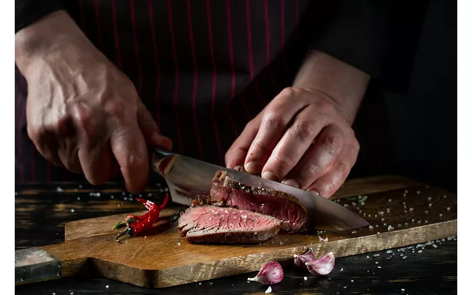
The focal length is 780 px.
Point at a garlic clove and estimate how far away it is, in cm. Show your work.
Position in the image: (269, 274)
Edge pixels: (248, 280), (282, 269)
Apparent size = sqrt((282 - 248)^2 + (280 - 269)^2) = 36 px
Actual size: about 2.8 cm
Depth = focal length * actual size / apparent size = 780 * 2.8 / 36 = 60.7 cm
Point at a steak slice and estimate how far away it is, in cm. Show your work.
Position in the image: (226, 225)
Edge pixels: (178, 224), (279, 228)
Apparent size = sqrt((279 - 178)^2 + (228 - 224)^2) = 101 px
Actual size: about 8.5 cm
Depth = focal length * actual size / apparent size = 780 * 8.5 / 101 = 65.6 cm
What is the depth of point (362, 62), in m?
0.833
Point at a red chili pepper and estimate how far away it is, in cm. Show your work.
Position in the image: (144, 219)
Edge pixels: (116, 241), (168, 196)
Apparent size = sqrt((168 - 116)^2 + (241 - 196)^2) = 69 px
Actual size: about 5.9 cm
Depth = focal length * actual size / apparent size = 780 * 5.9 / 69 = 66.7 cm
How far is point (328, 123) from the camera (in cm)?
72.7
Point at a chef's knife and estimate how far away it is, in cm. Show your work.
Position in the image: (204, 172)
Edge pixels: (151, 163), (367, 222)
Apparent size = sqrt((367 - 151)^2 + (222 - 163)^2) = 224 px
Actual size: about 20.9 cm
Depth = focal length * actual size / apparent size = 780 * 20.9 / 224 = 72.8 cm
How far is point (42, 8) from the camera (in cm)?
76.7
